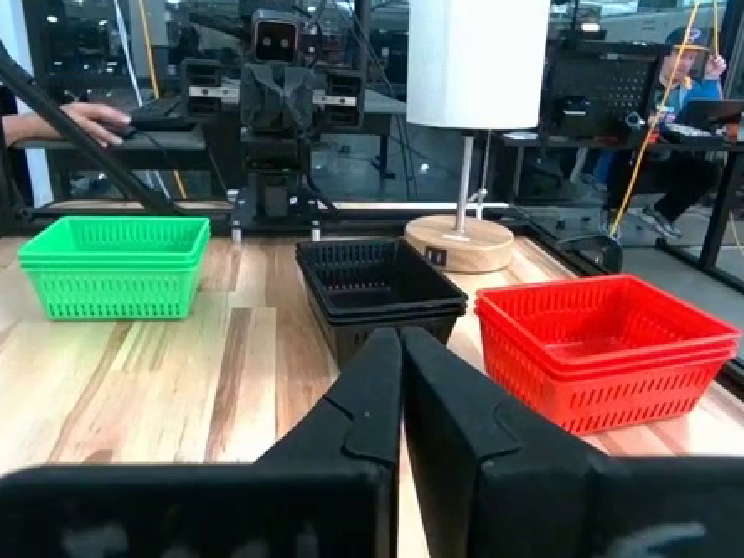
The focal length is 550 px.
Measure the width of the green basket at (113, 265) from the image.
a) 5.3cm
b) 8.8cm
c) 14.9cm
c
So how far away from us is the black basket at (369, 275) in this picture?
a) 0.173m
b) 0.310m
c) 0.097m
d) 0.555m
d
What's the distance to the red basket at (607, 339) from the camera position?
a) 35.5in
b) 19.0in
b
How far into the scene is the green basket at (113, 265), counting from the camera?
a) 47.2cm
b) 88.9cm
a
